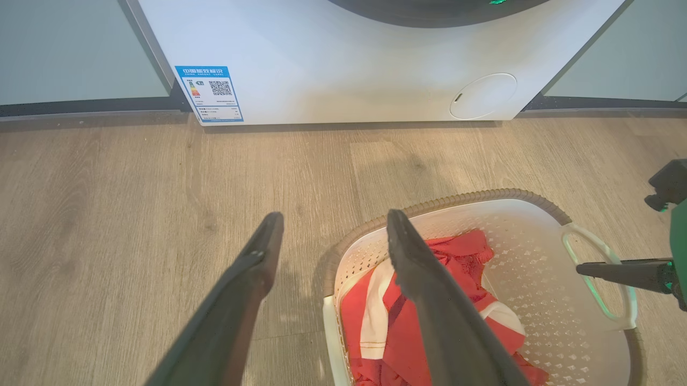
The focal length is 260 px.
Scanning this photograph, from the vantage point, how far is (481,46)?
1.158 ft

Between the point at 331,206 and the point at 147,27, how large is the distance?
1.082ft

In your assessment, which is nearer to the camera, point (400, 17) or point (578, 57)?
point (400, 17)

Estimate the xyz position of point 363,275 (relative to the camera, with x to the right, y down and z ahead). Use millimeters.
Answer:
(26, 115, 336)

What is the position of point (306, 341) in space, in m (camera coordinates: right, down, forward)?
(-0.047, 0.204, 0.339)

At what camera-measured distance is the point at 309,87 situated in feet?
1.270

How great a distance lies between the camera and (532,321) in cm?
32.3

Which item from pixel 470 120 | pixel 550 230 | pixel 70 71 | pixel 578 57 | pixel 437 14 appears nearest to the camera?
pixel 437 14

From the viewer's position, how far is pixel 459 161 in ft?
1.650

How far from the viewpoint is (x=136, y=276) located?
353 mm

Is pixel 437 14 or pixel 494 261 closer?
pixel 437 14

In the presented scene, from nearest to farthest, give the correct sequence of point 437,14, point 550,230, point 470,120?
point 437,14 < point 550,230 < point 470,120

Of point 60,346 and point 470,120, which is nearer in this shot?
point 60,346

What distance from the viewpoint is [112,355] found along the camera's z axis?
309 millimetres

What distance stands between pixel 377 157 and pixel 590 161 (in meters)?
0.474

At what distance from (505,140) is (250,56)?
1.663ft

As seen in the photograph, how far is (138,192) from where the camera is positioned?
40.7 centimetres

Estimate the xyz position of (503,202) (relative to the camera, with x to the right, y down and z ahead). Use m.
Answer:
(0.187, 0.019, 0.302)

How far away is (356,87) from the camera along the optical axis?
1.308ft

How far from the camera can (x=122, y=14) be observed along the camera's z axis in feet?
0.899

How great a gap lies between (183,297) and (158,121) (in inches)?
12.50

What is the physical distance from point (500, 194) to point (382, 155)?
0.230 meters

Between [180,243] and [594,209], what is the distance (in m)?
0.733
